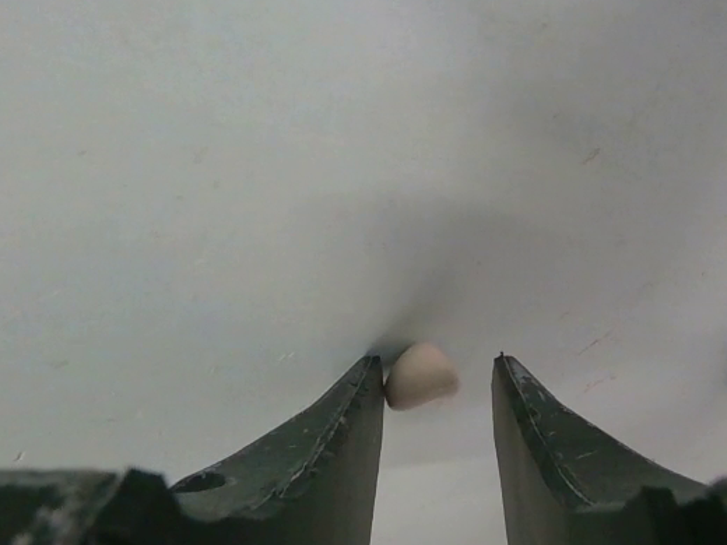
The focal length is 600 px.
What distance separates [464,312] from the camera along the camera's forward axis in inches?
5.97

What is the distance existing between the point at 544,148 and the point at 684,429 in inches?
9.18

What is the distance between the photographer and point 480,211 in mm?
130

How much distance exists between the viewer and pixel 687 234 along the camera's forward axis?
0.553 ft

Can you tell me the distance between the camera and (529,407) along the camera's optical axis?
0.099m

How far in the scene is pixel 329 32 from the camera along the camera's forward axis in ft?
0.306

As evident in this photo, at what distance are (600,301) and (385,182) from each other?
0.304ft

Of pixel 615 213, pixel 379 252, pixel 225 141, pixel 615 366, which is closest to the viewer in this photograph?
pixel 225 141

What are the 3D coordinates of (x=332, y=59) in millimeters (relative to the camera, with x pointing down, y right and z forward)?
(-33, -5, 96)

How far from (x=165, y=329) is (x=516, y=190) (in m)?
0.077

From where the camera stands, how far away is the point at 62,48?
0.083 meters

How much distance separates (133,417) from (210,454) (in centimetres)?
2.5

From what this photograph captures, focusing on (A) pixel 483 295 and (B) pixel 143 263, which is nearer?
(B) pixel 143 263

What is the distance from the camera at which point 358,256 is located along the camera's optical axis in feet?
0.410

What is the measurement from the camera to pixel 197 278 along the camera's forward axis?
11.4cm

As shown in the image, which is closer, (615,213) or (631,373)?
(615,213)

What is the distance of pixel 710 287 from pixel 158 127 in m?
0.186

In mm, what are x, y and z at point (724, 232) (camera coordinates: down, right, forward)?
(-13, 114, 177)

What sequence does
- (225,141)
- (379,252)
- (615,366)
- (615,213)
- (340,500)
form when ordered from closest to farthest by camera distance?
(340,500), (225,141), (379,252), (615,213), (615,366)

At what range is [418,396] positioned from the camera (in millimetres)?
155

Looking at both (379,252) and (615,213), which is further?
(615,213)

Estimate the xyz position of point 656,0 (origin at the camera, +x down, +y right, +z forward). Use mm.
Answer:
(-53, 56, 111)

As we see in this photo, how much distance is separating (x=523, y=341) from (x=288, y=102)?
0.344ft
